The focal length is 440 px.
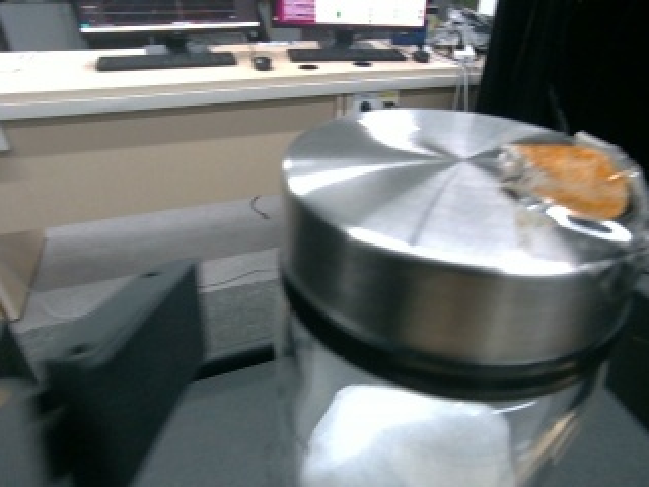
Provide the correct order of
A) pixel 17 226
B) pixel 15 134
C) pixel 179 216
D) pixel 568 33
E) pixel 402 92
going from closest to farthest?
pixel 568 33
pixel 15 134
pixel 17 226
pixel 402 92
pixel 179 216

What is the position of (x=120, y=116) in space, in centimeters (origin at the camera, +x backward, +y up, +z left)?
(-133.2, 37.3, 59.7)

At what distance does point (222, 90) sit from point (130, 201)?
477 mm

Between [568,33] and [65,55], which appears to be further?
[65,55]

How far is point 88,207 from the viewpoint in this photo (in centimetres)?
145.5

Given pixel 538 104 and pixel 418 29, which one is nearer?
pixel 538 104

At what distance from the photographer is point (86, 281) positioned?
5.820ft

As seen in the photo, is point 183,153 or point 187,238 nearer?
point 183,153

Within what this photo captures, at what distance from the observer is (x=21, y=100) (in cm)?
122.6

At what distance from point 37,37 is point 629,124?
3568mm

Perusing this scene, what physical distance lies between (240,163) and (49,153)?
1.820 ft

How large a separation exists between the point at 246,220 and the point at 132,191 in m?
0.715

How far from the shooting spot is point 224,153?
1.510 metres

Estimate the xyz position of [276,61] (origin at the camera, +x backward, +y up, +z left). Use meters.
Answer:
(-1.635, 0.668, 0.173)

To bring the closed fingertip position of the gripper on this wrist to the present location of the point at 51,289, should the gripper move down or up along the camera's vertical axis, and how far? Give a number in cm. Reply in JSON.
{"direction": "down", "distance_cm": 16.6}

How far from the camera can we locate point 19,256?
65.87 inches

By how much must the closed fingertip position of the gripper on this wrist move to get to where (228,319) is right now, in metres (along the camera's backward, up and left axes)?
(-1.417, -0.253, 0.343)

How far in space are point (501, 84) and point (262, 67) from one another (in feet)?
2.633

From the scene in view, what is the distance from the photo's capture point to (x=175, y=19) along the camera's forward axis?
5.656 feet

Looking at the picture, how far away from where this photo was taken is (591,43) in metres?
1.068

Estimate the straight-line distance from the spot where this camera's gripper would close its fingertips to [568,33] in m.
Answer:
1.255

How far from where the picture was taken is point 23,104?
1217 millimetres

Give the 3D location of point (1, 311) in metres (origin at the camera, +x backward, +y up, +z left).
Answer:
(-1.544, -0.229, 1.085)

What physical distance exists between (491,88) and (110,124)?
3.588ft

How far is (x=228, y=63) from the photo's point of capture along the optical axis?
5.135ft

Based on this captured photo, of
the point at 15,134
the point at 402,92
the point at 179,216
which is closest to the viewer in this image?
the point at 15,134

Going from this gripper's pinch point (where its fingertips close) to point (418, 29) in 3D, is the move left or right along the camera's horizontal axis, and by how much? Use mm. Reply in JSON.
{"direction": "right", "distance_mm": 389}
